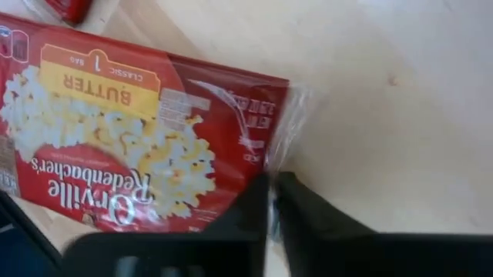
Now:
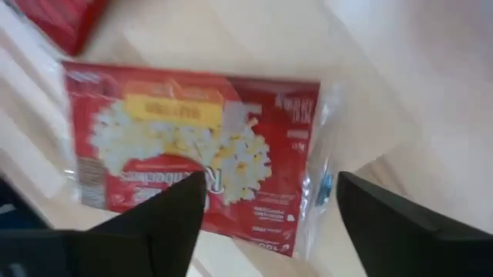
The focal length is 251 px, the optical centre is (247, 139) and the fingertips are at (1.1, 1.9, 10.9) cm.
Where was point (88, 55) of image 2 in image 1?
[85, 27]
